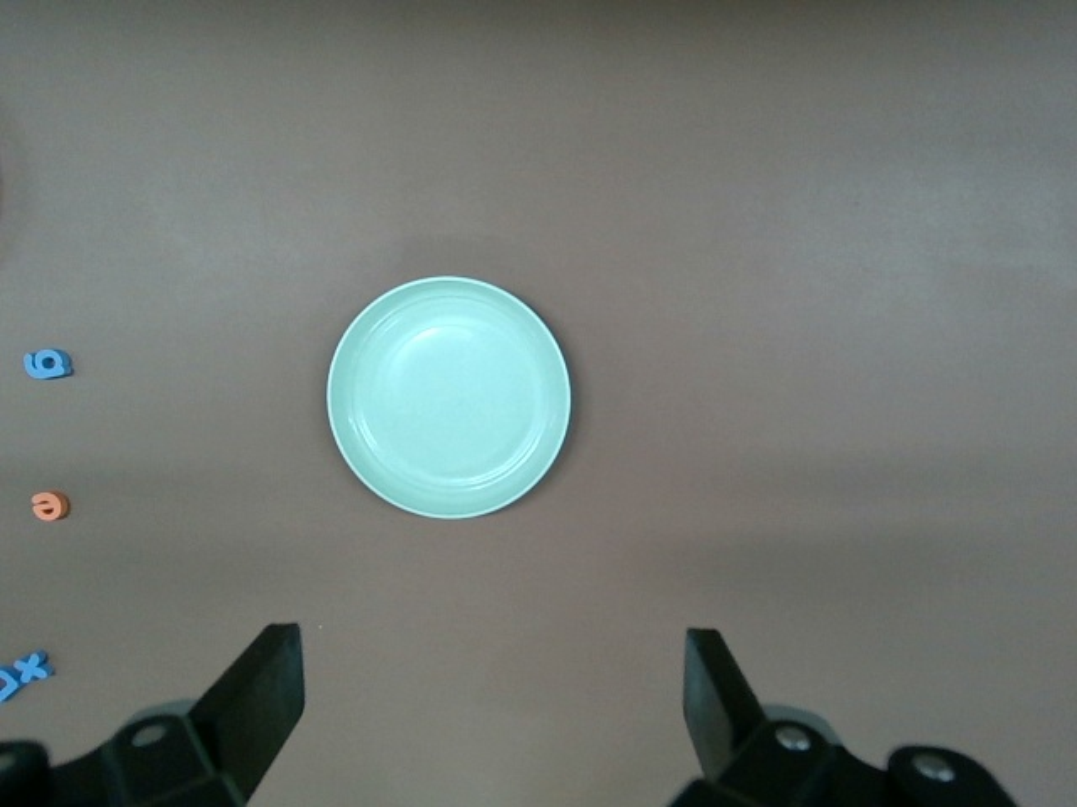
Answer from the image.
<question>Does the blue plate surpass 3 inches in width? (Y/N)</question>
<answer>Y</answer>
